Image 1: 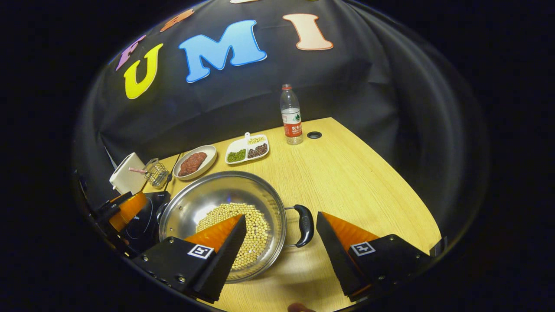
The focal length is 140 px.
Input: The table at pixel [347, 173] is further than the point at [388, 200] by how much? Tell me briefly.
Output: That's about 9.4cm.
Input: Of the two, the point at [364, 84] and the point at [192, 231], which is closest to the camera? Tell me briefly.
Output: It looks like the point at [192, 231] is nearer.
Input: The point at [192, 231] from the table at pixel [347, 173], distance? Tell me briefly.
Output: Best guess: 38.8cm.
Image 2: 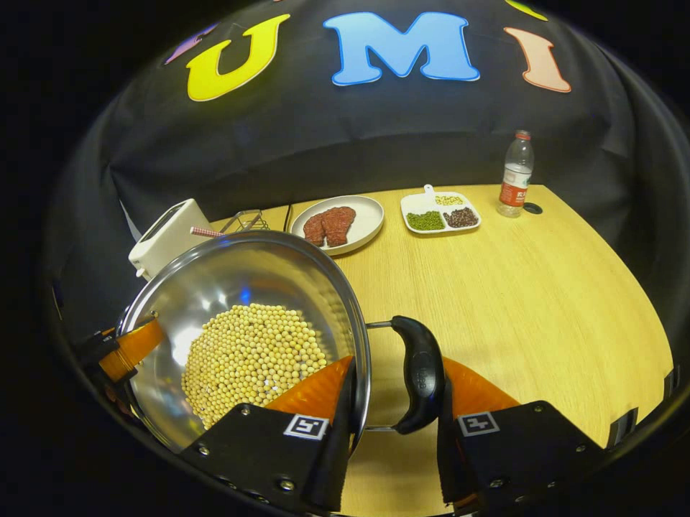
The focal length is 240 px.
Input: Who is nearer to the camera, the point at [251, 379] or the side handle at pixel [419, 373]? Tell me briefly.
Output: I'd say the side handle at pixel [419, 373].
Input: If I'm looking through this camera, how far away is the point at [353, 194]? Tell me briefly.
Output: Close to 59.7cm.
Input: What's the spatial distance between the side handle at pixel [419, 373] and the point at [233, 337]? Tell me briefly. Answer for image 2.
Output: About 18.3cm, straight-line.
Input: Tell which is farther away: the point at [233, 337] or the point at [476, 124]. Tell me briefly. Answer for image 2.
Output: The point at [476, 124] is further.
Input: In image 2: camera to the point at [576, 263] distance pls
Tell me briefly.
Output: That's 26.0cm.
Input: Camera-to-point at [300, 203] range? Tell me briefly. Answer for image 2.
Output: 62.3cm.
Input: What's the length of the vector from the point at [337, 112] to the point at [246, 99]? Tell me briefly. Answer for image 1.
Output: Around 40.1cm.
